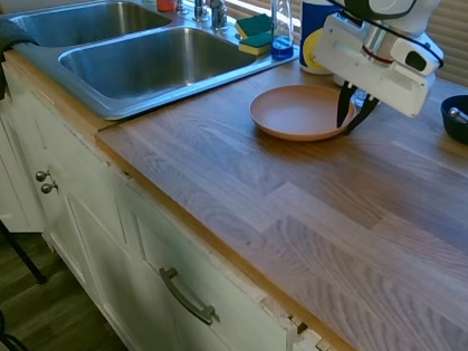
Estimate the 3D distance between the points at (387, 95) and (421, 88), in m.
0.057
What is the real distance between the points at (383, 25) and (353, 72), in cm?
10.3
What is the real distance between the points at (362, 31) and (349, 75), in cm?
7.8
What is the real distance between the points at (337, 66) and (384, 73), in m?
0.077
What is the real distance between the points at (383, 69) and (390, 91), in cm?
3.4
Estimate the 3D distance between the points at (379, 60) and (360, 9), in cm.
12.8
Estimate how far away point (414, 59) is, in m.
0.617
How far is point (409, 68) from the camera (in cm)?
63.3
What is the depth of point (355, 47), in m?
0.673
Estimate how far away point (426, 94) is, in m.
0.639
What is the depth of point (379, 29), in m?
0.615
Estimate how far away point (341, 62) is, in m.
0.696
